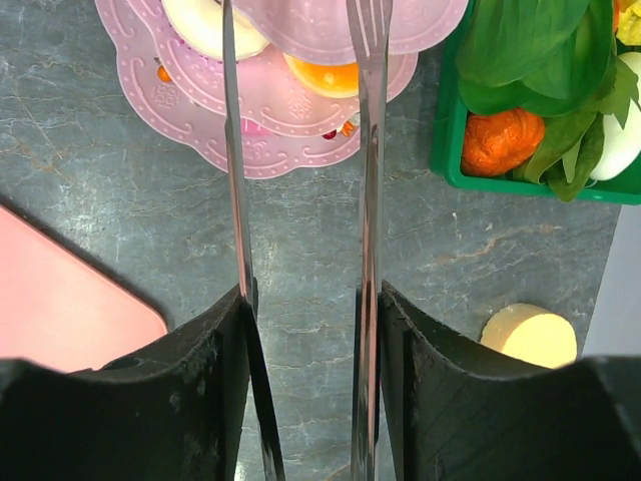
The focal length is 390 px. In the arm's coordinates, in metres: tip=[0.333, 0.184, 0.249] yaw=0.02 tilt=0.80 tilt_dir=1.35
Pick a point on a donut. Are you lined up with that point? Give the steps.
Donut: at (194, 19)
Where the gripper would land, going straight down: (257, 233)
Gap right in the picture ≈ -0.043 m
Gap up in the picture ≈ 0.133 m
Picture right, in the arm's axes = (cos(yaw), sin(yaw)) = (cos(0.02), sin(0.02)) = (1.000, 0.020)
Picture up, in the arm's axes = (-sin(yaw), cos(yaw)) = (-0.020, 1.000)
Move = gap right · picture right + gap up · picture up = -0.043 · (1.000, 0.020) + 0.133 · (-0.020, 1.000) = (-0.046, 0.132) m
Target = tip + move = (0.333, 0.184) + (-0.046, 0.132) = (0.287, 0.316) m
Distance to move = √((-0.046)² + 0.132²) = 0.140 m
Lined up (within 0.02 m)? 0.140 ≥ 0.02, so no
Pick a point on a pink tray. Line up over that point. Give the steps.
Pink tray: at (67, 320)
Where the gripper would land, going straight down: (257, 233)
Gap right in the picture ≈ -0.169 m
Gap up in the picture ≈ -0.072 m
Picture right, in the arm's axes = (cos(yaw), sin(yaw)) = (cos(0.02), sin(0.02)) = (1.000, 0.020)
Picture up, in the arm's axes = (-sin(yaw), cos(yaw)) = (-0.020, 1.000)
Move = gap right · picture right + gap up · picture up = -0.169 · (1.000, 0.020) + (-0.072) · (-0.020, 1.000) = (-0.168, -0.075) m
Target = tip + move = (0.333, 0.184) + (-0.168, -0.075) = (0.165, 0.109) m
Distance to move = √((-0.168)² + (-0.075)²) = 0.184 m
Lined up already (within 0.02 m)? 0.184 ≥ 0.02, so no
